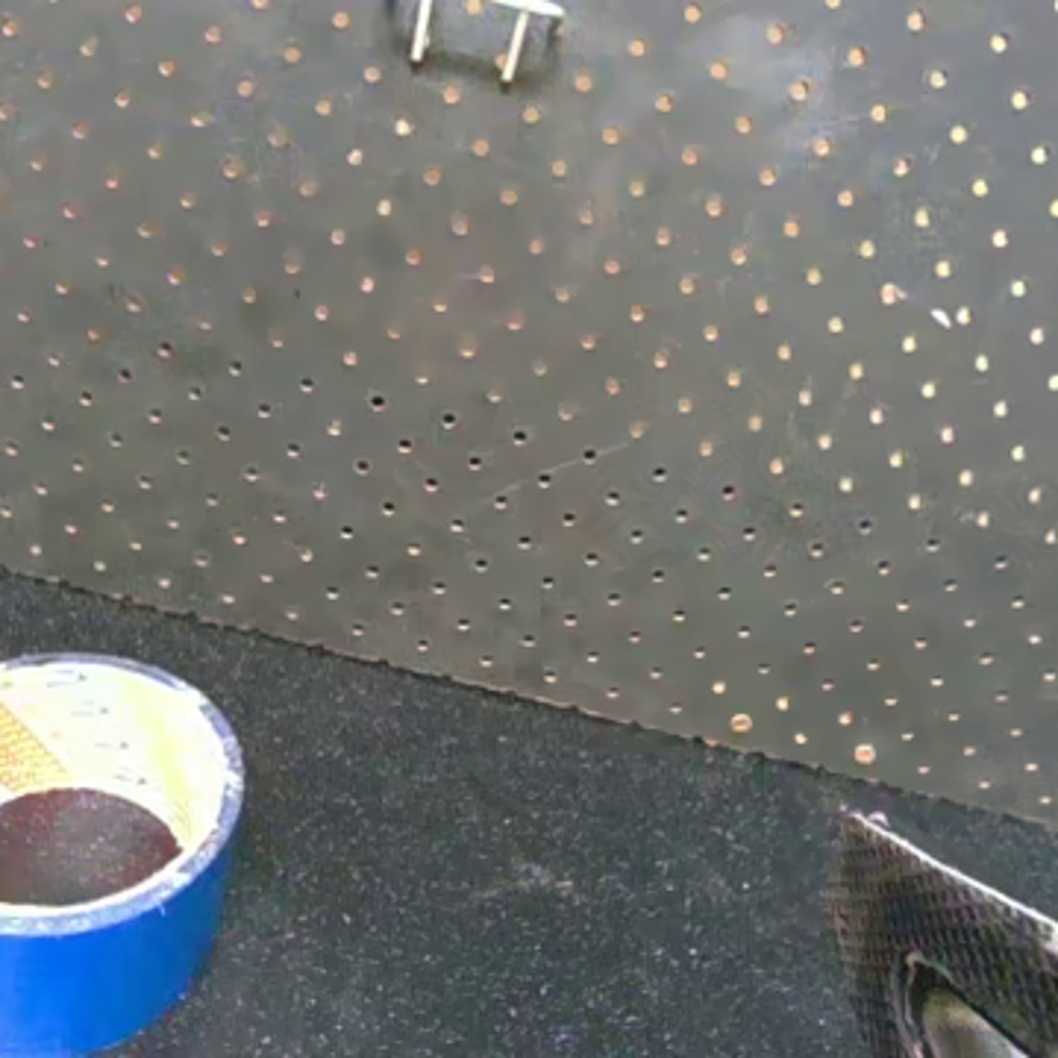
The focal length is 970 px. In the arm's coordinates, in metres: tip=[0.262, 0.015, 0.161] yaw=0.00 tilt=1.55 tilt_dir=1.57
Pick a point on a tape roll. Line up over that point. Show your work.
Tape roll: pixel (60, 830)
Spot straight below the gripper: below the image
Offset right in the image ≈ -0.068 m
Offset up in the image ≈ 0.128 m
Image right, in the arm's axes = (cos(yaw), sin(yaw)) = (cos(0.00), sin(0.00)) = (1.000, 0.000)
Image up, in the arm's axes = (-sin(yaw), cos(yaw)) = (0.000, 1.000)
Move = offset right × image right + offset up × image up = -0.068 × (1.000, 0.000) + 0.128 × (0.000, 1.000) = (-0.068, 0.128) m
Target = tip + move = (0.262, 0.015) + (-0.068, 0.128) = (0.194, 0.143) m
Length of the move = √((-0.068)² + 0.128²) = 0.145 m
Lined up before moving (within 0.02 m)? 0.145 ≥ 0.02, so no
